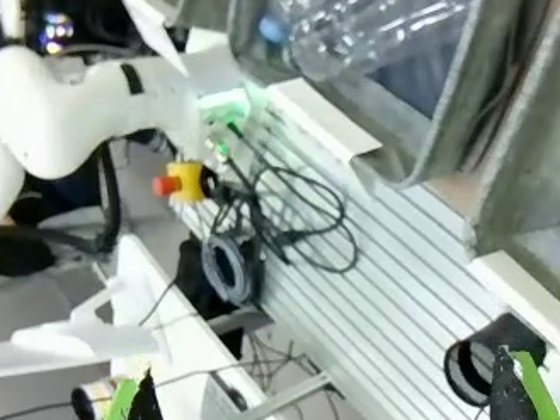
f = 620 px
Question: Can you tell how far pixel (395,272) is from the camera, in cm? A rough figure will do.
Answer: 84cm

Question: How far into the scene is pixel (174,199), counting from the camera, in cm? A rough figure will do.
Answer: 124cm

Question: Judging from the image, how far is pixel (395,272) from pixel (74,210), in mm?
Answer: 1964mm

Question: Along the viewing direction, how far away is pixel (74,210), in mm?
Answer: 2517mm

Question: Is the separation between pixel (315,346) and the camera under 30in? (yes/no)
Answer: no

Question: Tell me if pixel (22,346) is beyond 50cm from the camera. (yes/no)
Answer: yes

